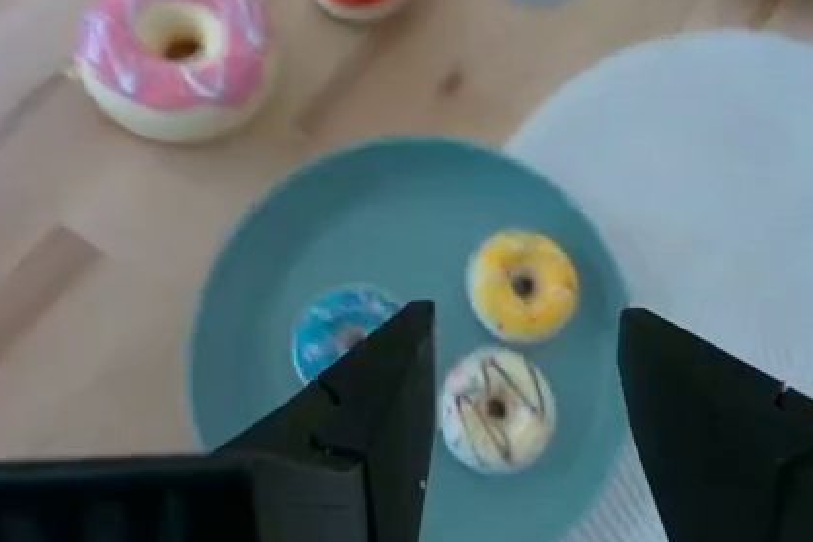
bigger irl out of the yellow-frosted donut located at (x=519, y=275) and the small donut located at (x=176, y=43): the small donut
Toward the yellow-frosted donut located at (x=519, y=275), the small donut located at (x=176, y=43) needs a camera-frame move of 15.7 cm to the right, 10.6 cm down and 0.4 cm back.
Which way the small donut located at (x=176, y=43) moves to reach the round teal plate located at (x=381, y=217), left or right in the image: right.
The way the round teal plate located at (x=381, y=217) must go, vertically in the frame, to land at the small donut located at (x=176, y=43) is up.
